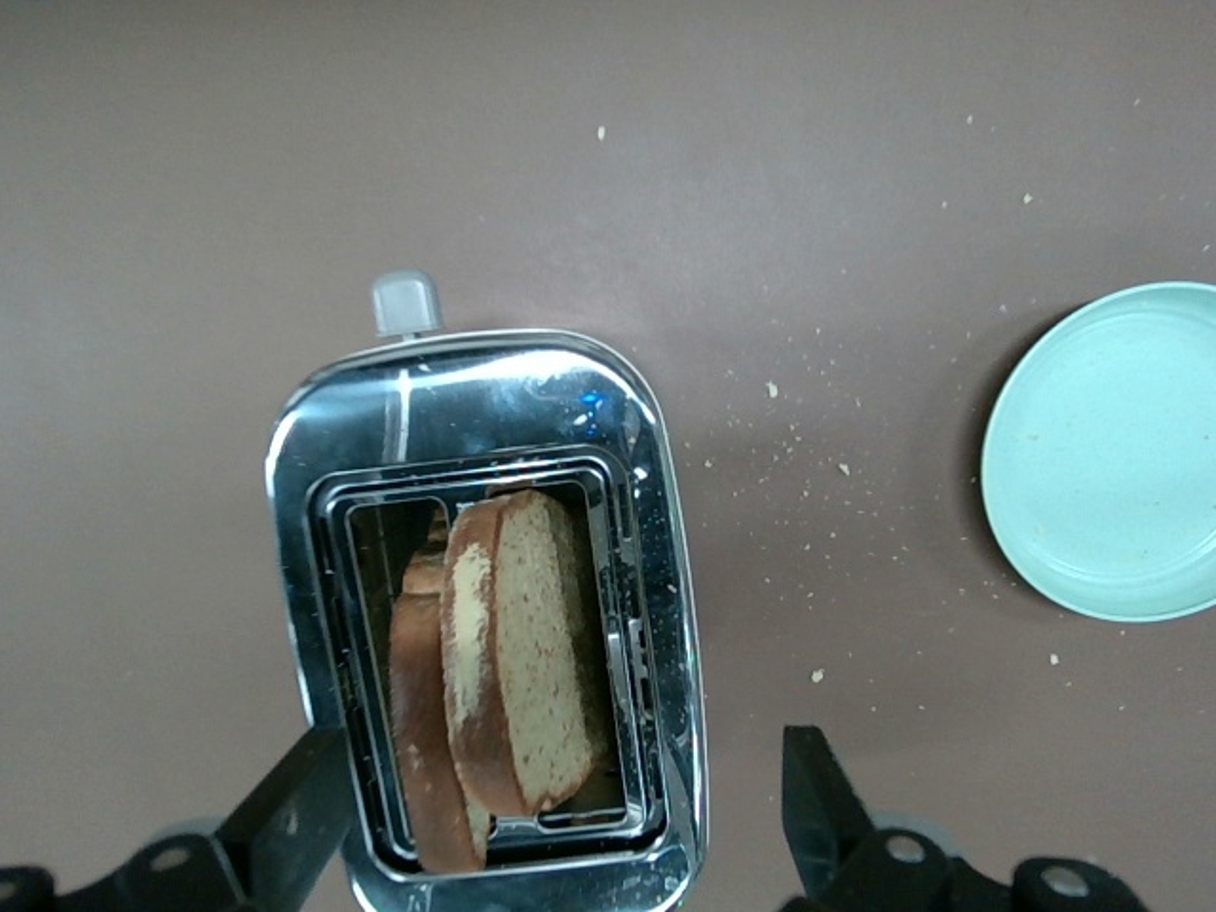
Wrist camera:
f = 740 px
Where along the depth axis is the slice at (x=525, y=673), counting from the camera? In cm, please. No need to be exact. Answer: 24 cm
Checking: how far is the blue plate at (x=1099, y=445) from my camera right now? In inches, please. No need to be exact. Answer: 17 in
